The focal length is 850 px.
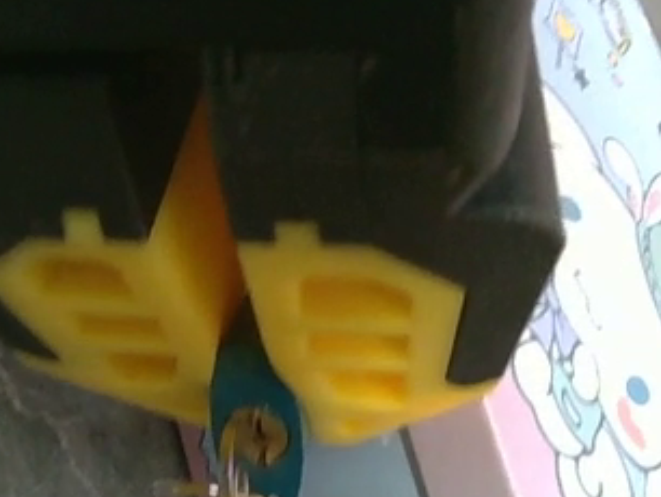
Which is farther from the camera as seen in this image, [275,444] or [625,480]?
[625,480]

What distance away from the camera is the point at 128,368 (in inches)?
3.86

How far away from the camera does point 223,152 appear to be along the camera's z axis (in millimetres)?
58

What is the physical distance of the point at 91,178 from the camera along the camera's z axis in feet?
0.212

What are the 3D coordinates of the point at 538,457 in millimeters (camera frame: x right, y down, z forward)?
(31, 32, 132)

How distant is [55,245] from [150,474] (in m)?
0.108

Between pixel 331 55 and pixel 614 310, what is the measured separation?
0.422 ft

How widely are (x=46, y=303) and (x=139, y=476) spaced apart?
9.4cm

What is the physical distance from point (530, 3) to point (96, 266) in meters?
0.045

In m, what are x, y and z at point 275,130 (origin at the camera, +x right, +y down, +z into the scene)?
(-0.004, -0.008, 0.055)

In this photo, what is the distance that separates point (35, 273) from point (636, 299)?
130 mm

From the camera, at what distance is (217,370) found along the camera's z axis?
9.8 cm

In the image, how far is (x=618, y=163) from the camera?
0.631ft

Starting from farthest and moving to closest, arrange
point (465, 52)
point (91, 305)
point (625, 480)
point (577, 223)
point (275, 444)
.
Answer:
point (577, 223), point (625, 480), point (275, 444), point (91, 305), point (465, 52)

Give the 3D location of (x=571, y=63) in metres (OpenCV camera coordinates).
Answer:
(0.052, -0.040, 0.196)

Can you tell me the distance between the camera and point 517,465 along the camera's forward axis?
0.127m

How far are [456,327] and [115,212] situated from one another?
32mm

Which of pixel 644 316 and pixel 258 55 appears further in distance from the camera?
pixel 644 316

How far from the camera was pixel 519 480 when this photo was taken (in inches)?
4.97

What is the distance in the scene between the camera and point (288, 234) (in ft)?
0.213

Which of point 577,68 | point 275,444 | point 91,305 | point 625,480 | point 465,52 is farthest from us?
point 577,68

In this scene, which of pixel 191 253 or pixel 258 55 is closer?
pixel 258 55

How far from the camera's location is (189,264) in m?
0.082
